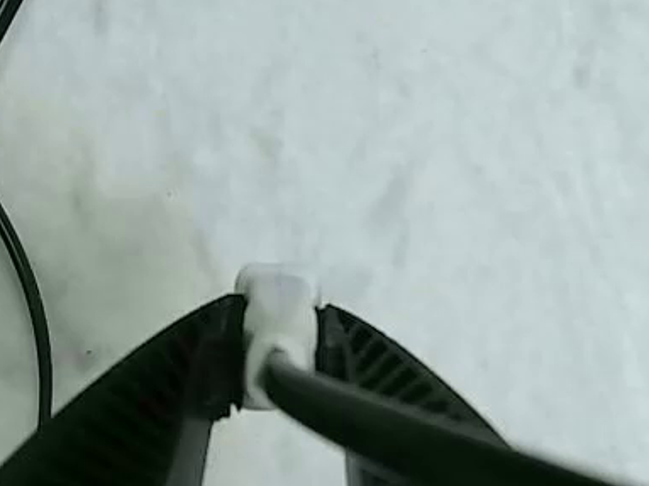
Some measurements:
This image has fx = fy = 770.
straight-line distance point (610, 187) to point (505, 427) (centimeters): 7
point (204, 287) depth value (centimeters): 21
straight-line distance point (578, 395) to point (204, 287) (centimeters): 10
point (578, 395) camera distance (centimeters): 20
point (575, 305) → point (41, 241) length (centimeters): 15
